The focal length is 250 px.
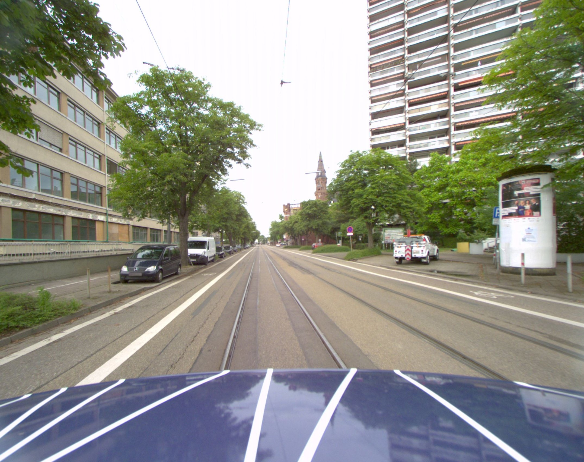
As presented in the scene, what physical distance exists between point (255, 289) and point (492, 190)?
1447 cm

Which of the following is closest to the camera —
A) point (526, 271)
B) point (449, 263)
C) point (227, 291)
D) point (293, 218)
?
point (227, 291)

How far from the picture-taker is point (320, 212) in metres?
50.7

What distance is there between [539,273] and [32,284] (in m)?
20.0

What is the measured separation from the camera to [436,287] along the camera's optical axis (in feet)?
30.2

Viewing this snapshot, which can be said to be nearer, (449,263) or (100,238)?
(449,263)

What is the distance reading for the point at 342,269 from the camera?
15445mm

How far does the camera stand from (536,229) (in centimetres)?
1017

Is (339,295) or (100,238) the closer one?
(339,295)

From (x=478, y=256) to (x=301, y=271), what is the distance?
16110 mm

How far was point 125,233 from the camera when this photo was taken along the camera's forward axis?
3235cm

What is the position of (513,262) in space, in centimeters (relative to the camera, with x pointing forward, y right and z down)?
(1054, 871, 128)

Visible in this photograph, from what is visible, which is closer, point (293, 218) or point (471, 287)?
point (471, 287)

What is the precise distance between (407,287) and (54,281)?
15006 mm

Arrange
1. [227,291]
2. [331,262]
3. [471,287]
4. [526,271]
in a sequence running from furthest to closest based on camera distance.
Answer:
[331,262] > [526,271] > [471,287] > [227,291]

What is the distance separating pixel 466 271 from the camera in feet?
44.4

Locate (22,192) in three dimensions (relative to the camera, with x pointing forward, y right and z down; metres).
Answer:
(17.66, -20.99, -3.04)

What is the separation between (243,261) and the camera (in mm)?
23078

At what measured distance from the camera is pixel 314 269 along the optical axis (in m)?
15.9

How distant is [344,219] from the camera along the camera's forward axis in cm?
4976

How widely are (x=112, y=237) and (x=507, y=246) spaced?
36.5m

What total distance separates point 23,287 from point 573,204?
26.4m

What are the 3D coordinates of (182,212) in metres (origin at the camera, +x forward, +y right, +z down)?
(16.56, -7.58, -1.24)
